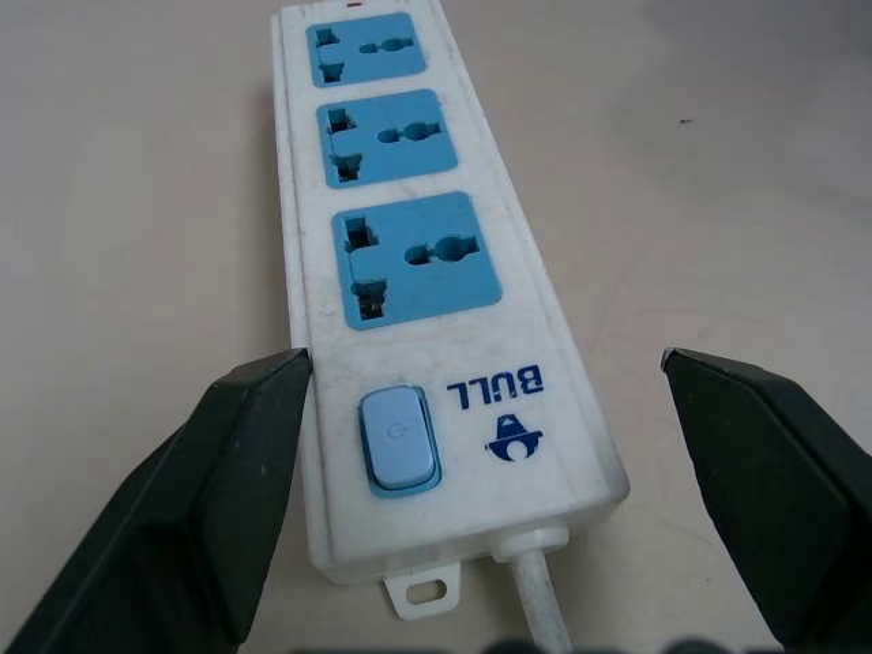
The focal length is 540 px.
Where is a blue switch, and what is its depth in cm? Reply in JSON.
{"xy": [401, 453], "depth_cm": 9.7}
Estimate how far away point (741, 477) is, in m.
0.077
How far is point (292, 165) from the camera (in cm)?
14.3
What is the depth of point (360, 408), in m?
0.101
